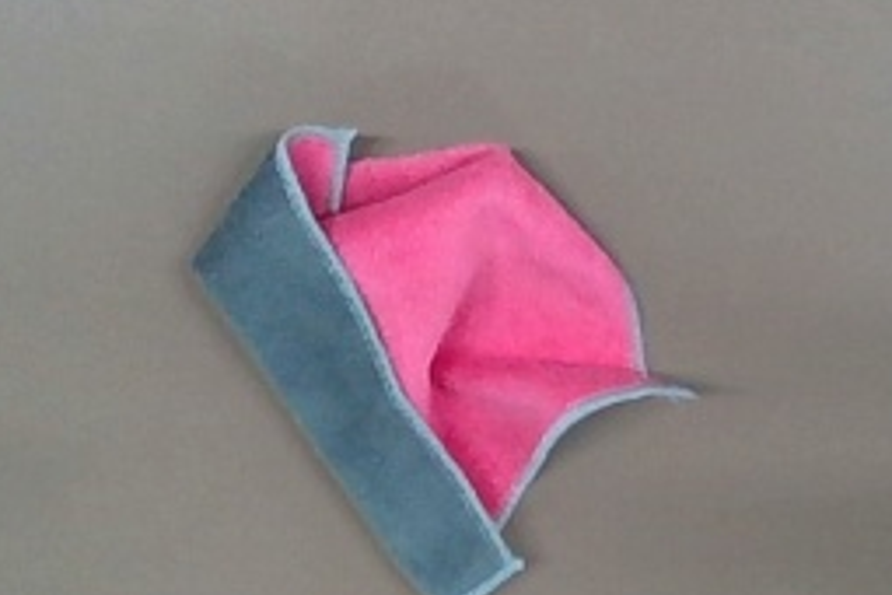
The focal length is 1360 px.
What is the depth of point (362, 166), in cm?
55.1
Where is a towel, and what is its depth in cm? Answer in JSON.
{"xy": [435, 323], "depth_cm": 55.2}
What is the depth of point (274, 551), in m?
0.59
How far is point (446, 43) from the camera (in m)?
0.55
